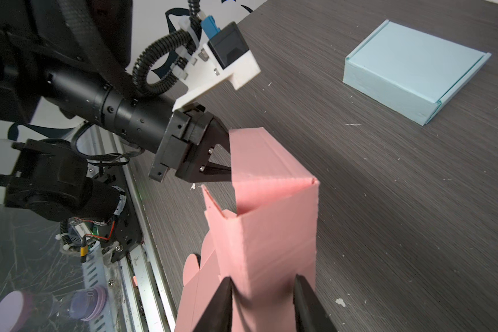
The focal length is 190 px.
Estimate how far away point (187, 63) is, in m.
0.184
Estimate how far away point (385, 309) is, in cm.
21.7
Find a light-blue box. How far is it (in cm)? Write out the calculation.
Pixel: (410, 69)
Edges: (364, 39), (458, 90)
Apparent size = √((458 - 364)² + (90 - 39)²) = 107 px
Physical size ≈ 15.4 cm
Distance = focal length × physical size / apparent size = 190 × 15.4 / 107 = 27.3 cm
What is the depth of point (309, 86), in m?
0.373
